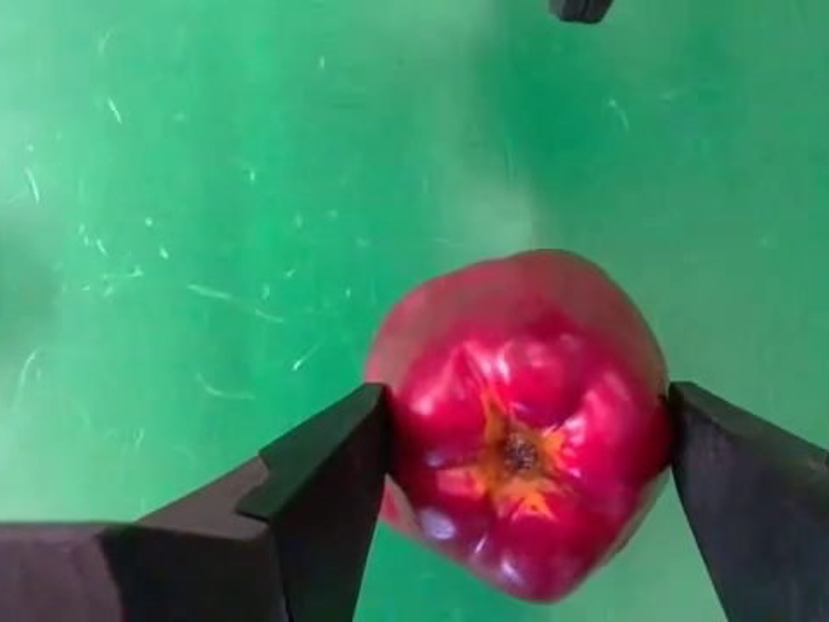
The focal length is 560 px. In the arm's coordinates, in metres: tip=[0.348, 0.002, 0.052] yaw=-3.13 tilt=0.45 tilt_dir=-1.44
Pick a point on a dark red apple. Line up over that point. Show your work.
Dark red apple: pixel (520, 424)
Where the gripper would land: (532, 413)
Offset right in the picture ≈ -0.003 m
Offset up in the picture ≈ -0.001 m
Picture right, in the arm's axes = (cos(yaw), sin(yaw)) = (cos(-3.13), sin(-3.13)) = (-1.000, -0.012)
Picture up, in the arm's axes = (-sin(yaw), cos(yaw)) = (0.012, -1.000)
Move = offset right × picture right + offset up × picture up = -0.003 × (-1.000, -0.012) + (-0.001) × (0.012, -1.000) = (0.003, 0.001) m
New position = tip + move = (0.348, 0.002) + (0.003, 0.001) = (0.351, 0.003) m
Distance to move = √(0.003² + 0.001²) = 0.003 m
Lined up already (within 0.02 m)? 0.003 < 0.02, so yes
